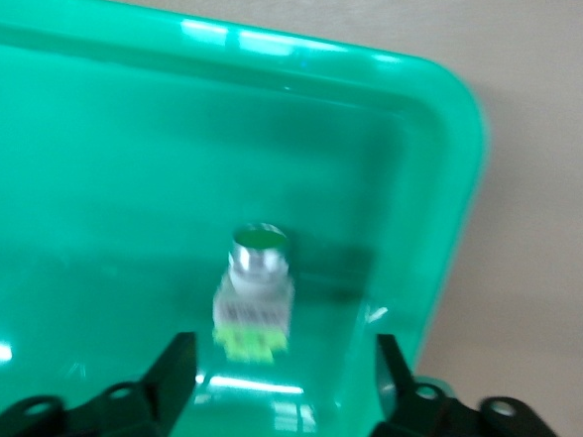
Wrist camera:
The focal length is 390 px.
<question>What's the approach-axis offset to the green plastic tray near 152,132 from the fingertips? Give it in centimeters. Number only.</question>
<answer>2.8</answer>
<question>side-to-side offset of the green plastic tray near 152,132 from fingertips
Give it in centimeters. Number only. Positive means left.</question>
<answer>+6.6</answer>
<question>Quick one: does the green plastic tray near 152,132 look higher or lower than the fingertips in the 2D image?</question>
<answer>higher</answer>
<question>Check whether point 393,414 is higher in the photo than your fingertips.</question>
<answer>no</answer>
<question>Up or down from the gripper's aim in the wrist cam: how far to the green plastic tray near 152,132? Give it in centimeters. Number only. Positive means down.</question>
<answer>-9.4</answer>
